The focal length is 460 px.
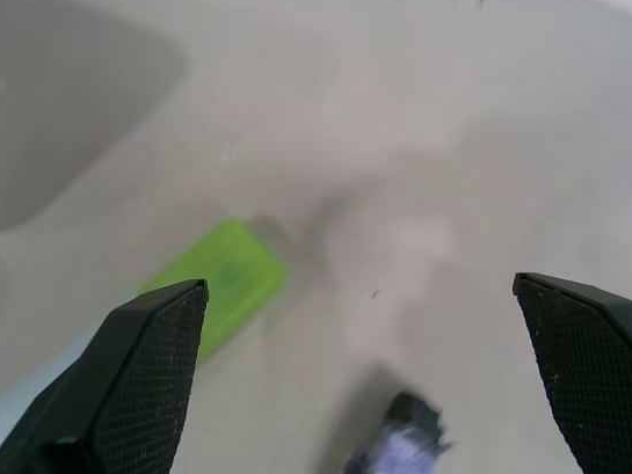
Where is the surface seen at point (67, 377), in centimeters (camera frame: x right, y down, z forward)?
(-3.4, 1.9, 6.2)

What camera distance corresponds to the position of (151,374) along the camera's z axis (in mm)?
71

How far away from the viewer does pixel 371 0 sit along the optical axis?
0.183 m

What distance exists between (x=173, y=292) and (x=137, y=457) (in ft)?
0.105

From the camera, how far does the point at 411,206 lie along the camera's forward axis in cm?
15.9

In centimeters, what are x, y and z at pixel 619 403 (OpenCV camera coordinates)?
(4.6, 2.5, 6.6)

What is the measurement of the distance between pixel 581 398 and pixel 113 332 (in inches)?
3.08

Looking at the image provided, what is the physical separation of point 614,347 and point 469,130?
0.119m

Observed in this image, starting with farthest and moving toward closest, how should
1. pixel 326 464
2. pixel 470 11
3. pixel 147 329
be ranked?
pixel 470 11 > pixel 326 464 > pixel 147 329

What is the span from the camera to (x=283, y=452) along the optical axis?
131 mm

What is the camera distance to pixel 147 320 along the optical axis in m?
0.073

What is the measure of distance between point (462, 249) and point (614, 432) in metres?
0.092

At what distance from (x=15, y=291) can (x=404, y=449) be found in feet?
0.395

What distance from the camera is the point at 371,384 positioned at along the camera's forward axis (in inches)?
5.52

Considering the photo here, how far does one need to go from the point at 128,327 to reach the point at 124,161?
0.091m

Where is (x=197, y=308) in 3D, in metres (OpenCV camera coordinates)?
(-0.025, 0.015, 0.097)

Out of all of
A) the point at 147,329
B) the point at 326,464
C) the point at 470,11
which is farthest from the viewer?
the point at 470,11

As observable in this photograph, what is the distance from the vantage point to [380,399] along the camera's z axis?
5.48 inches

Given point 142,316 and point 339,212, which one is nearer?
point 142,316

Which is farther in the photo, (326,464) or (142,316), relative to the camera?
(326,464)

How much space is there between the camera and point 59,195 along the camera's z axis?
14.2 centimetres

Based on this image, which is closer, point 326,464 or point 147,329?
point 147,329

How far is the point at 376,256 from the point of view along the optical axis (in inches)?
5.97
